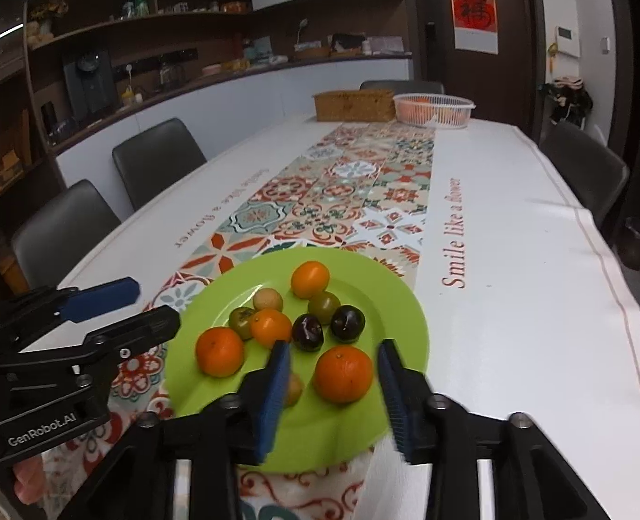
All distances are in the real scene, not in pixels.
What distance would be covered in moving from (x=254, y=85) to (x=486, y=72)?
164.8 centimetres

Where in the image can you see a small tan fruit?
(293, 390)

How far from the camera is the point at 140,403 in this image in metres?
0.201

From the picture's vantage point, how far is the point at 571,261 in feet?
0.841

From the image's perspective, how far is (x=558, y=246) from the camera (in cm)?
28.1

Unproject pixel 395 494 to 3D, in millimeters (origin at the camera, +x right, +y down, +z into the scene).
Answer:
(45, 147, 131)

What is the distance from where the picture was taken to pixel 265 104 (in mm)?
1638

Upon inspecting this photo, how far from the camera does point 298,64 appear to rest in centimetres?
162.4

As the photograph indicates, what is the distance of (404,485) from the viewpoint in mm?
135

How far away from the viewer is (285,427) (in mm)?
171

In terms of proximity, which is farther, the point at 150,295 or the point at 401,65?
the point at 401,65

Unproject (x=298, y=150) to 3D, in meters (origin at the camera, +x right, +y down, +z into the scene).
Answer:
(-0.054, -0.267, 0.665)

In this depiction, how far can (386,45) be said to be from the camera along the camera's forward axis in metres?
1.527

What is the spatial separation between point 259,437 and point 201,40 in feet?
7.407

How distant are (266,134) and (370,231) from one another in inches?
26.83

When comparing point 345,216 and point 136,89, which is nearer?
point 345,216

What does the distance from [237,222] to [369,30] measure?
1.951 meters

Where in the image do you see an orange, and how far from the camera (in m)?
(344, 374), 0.171 m

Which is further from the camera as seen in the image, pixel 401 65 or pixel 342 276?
pixel 401 65
